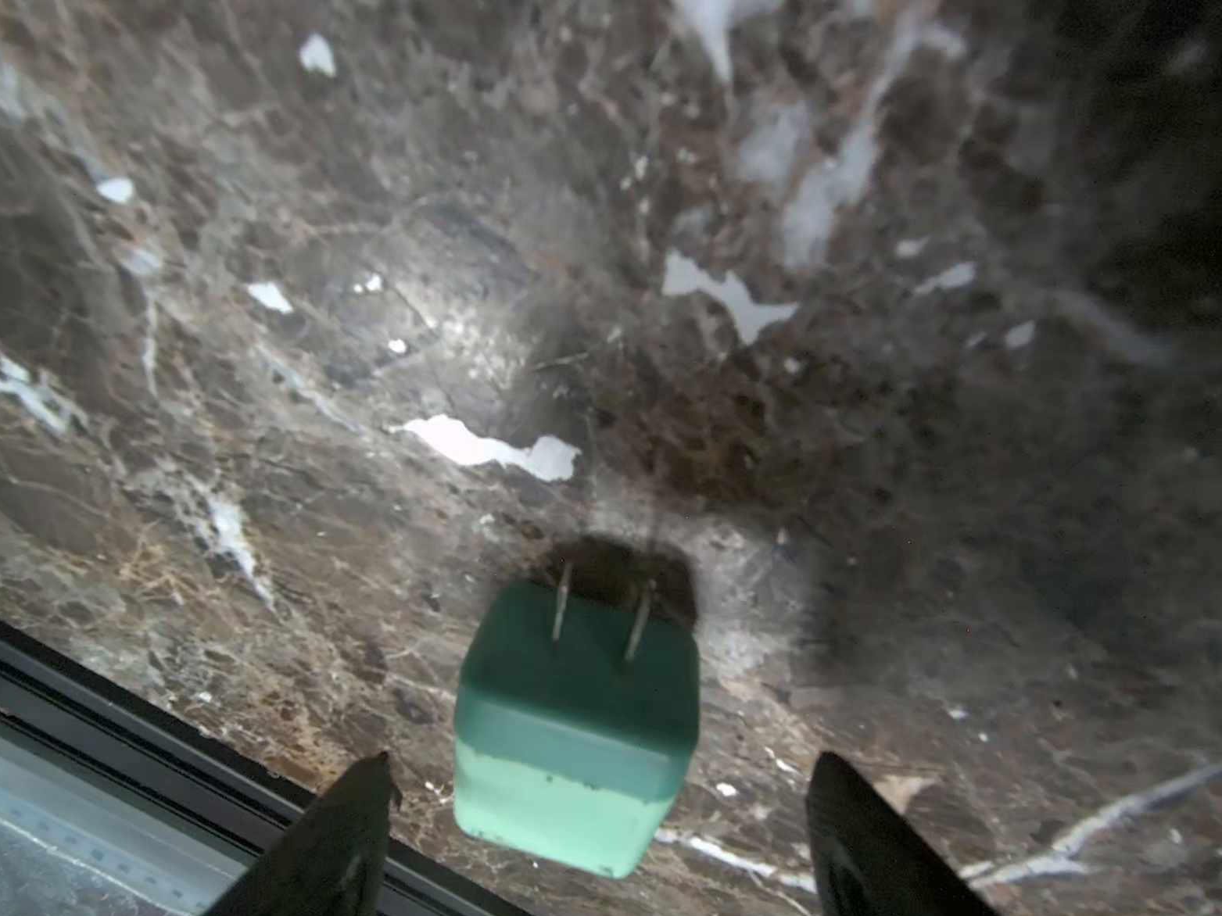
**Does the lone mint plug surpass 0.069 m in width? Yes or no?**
no

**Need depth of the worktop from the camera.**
about 0.092 m

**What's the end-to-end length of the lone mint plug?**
about 0.059 m

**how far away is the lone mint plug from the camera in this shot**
about 0.087 m

